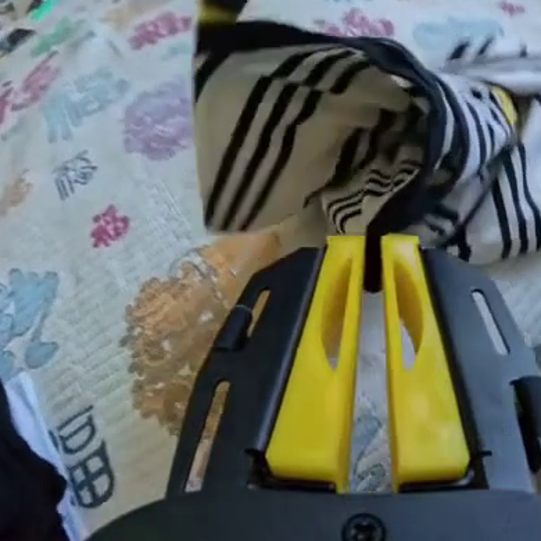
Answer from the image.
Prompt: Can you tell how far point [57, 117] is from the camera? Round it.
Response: I'd estimate 23 inches.

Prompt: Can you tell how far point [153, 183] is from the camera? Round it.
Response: I'd estimate 18 inches.

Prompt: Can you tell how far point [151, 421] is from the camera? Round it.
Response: I'd estimate 13 inches.

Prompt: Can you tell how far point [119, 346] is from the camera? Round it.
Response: I'd estimate 15 inches.

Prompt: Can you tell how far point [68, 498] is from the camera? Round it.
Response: I'd estimate 12 inches.

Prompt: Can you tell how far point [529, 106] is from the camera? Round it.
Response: I'd estimate 13 inches.

